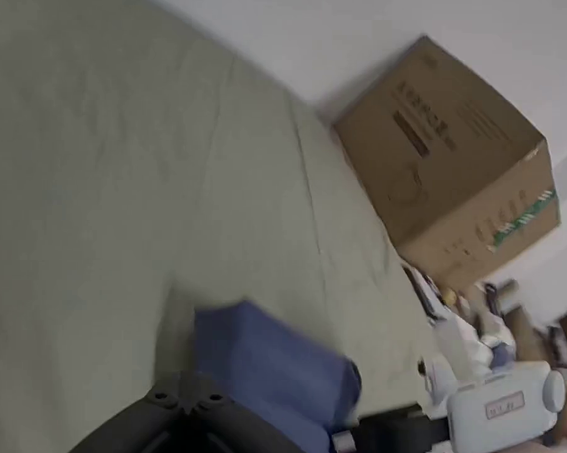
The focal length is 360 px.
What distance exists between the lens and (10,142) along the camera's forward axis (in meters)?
0.220

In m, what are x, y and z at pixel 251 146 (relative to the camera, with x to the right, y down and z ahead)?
(-0.047, -0.125, 0.544)

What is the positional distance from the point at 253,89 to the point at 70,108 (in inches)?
20.71

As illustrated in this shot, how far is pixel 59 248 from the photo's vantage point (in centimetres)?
20.9

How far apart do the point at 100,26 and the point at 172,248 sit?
409 millimetres

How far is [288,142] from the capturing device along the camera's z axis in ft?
2.255

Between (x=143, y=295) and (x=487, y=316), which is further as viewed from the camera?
(x=487, y=316)

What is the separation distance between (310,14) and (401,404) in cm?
103.4

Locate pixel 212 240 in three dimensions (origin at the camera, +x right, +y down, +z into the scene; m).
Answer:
(-0.068, 0.014, 0.342)

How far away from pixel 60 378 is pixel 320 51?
1.163m

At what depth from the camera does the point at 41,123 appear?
0.837ft

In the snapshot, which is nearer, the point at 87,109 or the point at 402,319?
the point at 87,109

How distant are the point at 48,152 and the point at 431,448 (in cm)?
42.8

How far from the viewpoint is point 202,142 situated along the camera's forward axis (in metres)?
0.440

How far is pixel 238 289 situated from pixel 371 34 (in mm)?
1077

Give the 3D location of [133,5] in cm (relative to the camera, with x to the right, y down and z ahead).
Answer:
(-29.4, -48.1, 61.6)

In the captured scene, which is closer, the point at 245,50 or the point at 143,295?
the point at 143,295

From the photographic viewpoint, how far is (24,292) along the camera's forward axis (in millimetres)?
173

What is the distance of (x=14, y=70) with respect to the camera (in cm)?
26.2

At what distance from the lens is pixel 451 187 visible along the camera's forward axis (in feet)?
2.881

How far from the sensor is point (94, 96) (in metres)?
0.333

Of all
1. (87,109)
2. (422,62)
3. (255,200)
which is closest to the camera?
(87,109)

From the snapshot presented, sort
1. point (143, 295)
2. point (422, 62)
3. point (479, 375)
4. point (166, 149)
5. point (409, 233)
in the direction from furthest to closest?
point (422, 62) > point (409, 233) > point (479, 375) > point (166, 149) > point (143, 295)
